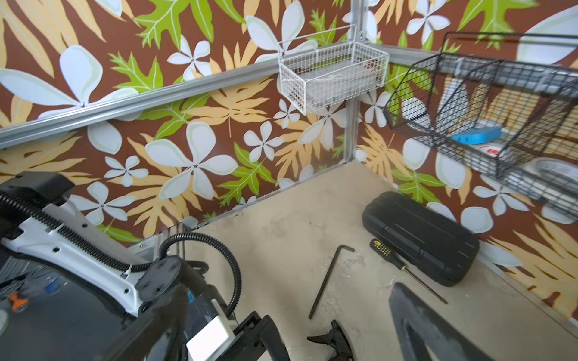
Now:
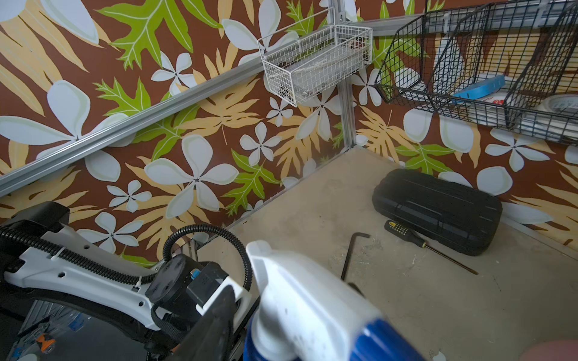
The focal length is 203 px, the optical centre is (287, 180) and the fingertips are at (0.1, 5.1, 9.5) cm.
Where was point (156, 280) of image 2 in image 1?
[147, 275]
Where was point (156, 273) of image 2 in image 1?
[147, 266]
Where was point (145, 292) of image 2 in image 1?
[134, 284]
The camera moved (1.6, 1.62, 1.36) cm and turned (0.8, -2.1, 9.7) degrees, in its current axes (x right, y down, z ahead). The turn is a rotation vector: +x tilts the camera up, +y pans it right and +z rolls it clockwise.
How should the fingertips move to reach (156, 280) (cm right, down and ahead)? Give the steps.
Match in image 1: (147, 275)
Lens distortion: small
Without the rotation = (147, 275) rotated by (-0.8, 2.1, -9.7) degrees = (174, 298)
Disparity in x = 174 - 156 = 18 px
Pixels from centre = 174 - 287 = -113 px
Depth = (focal length · move right - pixels from centre · move ahead) / disparity = (203 · 1.6 - (-113) · 1.36) / 18 = (324.8 - (-153.68)) / 18 = 478.48 / 18 = 26.6 cm
Right of the camera ≈ -17.3 cm
Down from the camera ≈ 12.3 cm
From the fingertips = (right, down, depth) - fingertips = (-17.3, 12.3, 26.6) - (0.1, 5.1, 9.5) = (-17.4, 7.2, 17.1) cm
If I closed now, would that point be between the fingertips? no
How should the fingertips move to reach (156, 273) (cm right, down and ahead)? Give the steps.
Match in image 1: (147, 266)
Lens distortion: small
Without the rotation = (147, 266) rotated by (-0.8, 2.1, -9.7) degrees = (173, 289)
Disparity in x = 173 - 156 = 17 px
Pixels from centre = 173 - 287 = -114 px
Depth = (focal length · move right - pixels from centre · move ahead) / disparity = (203 · 1.6 - (-114) · 1.36) / 17 = (324.8 - (-155.04)) / 17 = 479.84 / 17 = 28.2 cm
Right of the camera ≈ -18.3 cm
Down from the camera ≈ 12.1 cm
From the fingertips = (right, down, depth) - fingertips = (-18.3, 12.1, 28.2) - (0.1, 5.1, 9.5) = (-18.4, 7.0, 18.7) cm
If I closed now, would that point be between the fingertips? no
